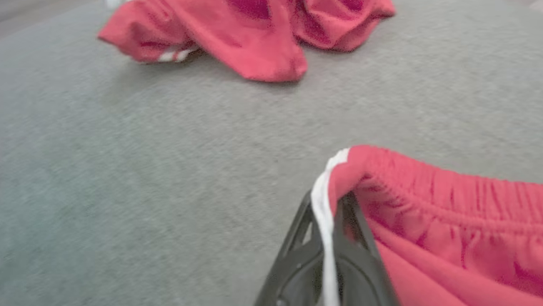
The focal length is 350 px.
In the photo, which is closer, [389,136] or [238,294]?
[238,294]

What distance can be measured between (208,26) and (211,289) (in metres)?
0.17

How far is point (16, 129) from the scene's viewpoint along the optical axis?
0.788 ft

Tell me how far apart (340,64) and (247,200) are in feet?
0.36

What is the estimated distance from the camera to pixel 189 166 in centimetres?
18.3

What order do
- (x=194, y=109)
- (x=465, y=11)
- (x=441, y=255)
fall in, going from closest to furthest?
(x=441, y=255)
(x=194, y=109)
(x=465, y=11)

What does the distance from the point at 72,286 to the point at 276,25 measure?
17.5cm

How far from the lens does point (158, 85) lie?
0.24 m

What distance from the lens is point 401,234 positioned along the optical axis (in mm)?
130

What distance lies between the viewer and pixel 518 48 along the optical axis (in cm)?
21.7

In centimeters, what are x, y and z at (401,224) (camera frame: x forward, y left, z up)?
(13.1, -5.1, -2.8)

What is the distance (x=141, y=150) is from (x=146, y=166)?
0.52 inches

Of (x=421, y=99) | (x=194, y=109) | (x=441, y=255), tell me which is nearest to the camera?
(x=441, y=255)

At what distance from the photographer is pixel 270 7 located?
9.22 inches

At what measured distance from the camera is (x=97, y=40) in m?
0.30

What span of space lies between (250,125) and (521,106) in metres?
0.15

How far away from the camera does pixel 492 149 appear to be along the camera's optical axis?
0.504 ft

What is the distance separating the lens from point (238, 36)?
0.25 meters

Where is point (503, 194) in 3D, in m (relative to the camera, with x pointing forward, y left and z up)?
(0.131, -0.094, -0.017)

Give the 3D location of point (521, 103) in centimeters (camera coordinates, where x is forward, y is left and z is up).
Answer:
(17.4, -13.5, 2.7)

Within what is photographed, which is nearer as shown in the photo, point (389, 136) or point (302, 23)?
point (389, 136)

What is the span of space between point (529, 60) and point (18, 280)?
0.980 ft
